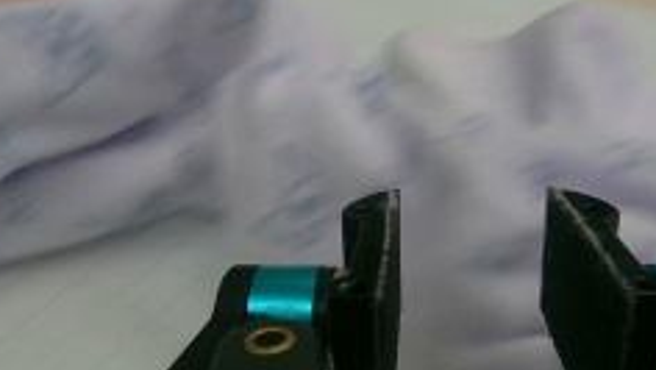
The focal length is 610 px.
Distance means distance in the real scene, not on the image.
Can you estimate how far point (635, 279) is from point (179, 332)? Approximately 17.4 cm
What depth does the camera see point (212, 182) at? Approximately 23.8 cm
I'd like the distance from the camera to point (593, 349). Approximately 7.6 cm
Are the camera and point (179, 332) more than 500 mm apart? No
